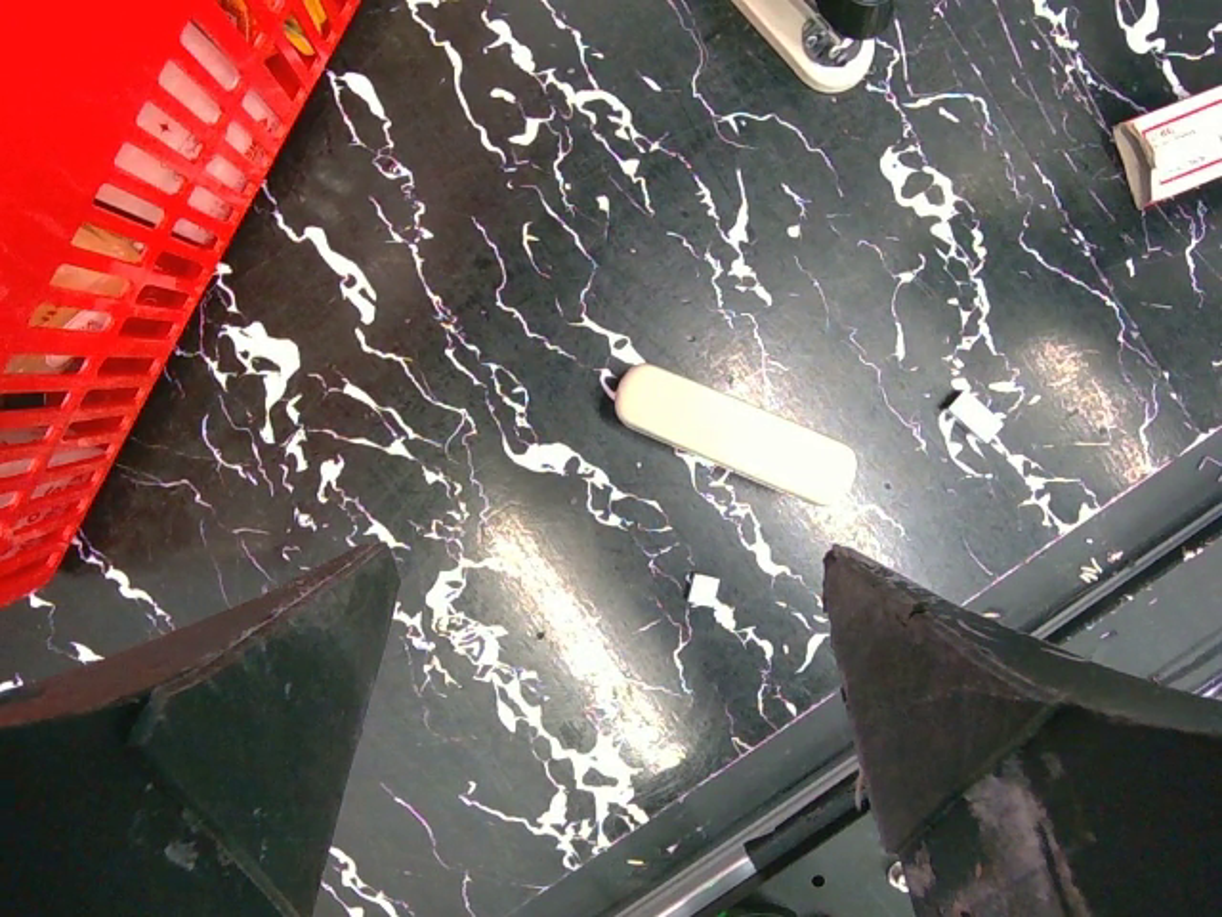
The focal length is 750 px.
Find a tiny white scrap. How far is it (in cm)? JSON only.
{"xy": [965, 409], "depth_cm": 35.6}
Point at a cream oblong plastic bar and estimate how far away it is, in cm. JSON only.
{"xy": [663, 405], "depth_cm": 31.3}
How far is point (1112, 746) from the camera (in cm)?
6.4
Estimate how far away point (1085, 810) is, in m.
0.067
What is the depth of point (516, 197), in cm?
34.7
